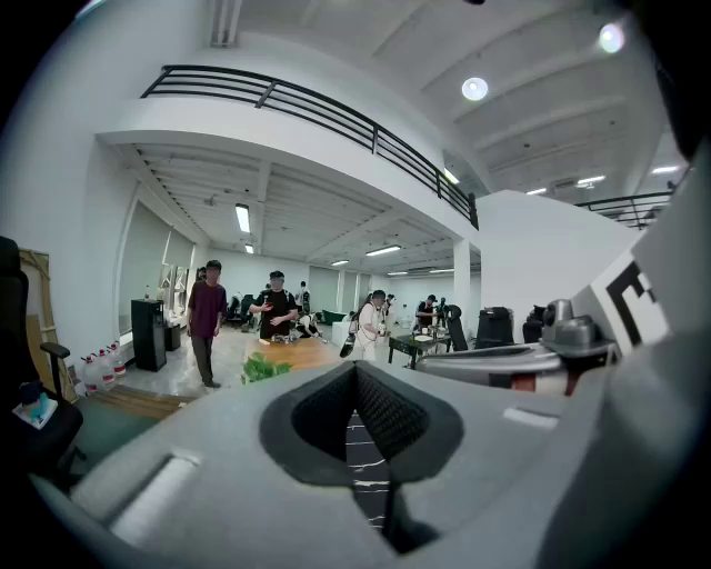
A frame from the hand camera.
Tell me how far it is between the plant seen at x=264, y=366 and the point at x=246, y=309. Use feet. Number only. 18.6
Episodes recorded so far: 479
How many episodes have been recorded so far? 479 episodes
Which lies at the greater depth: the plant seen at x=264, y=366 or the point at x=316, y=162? point at x=316, y=162
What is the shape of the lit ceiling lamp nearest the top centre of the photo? Round
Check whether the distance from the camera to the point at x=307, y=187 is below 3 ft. No
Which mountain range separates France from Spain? The Pyrenees
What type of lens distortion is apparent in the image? Wide-angle fisheye distortion
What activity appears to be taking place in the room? Several people are standing and working around tables in a large indoor workspace.
